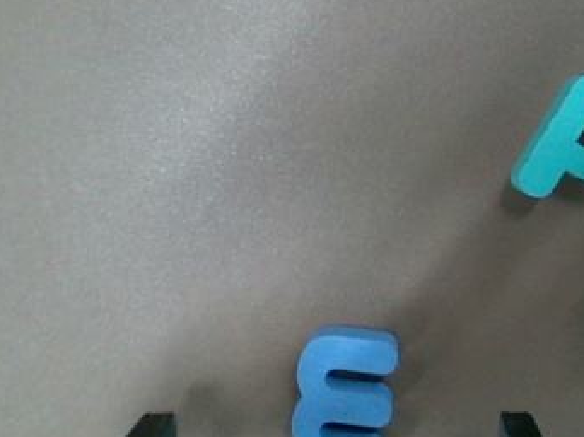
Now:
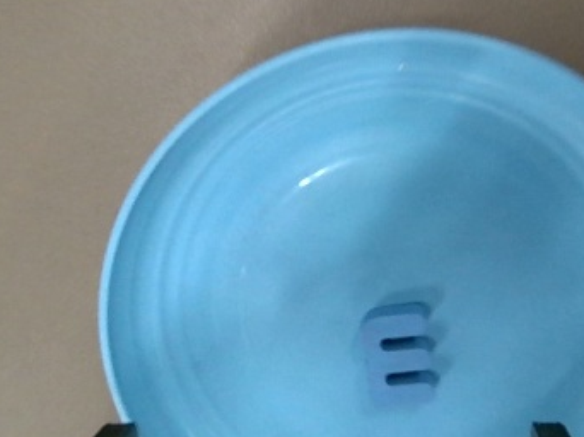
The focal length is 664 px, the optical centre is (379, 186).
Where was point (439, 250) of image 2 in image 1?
out of view
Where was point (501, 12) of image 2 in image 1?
out of view
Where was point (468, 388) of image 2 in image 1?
out of view
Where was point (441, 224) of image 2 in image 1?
out of view
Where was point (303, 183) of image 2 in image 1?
out of view
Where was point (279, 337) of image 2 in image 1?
out of view
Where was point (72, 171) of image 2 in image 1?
out of view
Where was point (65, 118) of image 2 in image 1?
out of view
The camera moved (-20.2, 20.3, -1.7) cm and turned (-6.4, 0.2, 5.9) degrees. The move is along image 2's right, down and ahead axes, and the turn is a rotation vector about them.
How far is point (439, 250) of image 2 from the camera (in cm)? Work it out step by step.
In image 1: out of view, so can't triangulate
Estimated depth ≈ 22.6 cm
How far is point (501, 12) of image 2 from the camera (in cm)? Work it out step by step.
In image 1: out of view, so can't triangulate
Estimated depth ≈ 21.4 cm
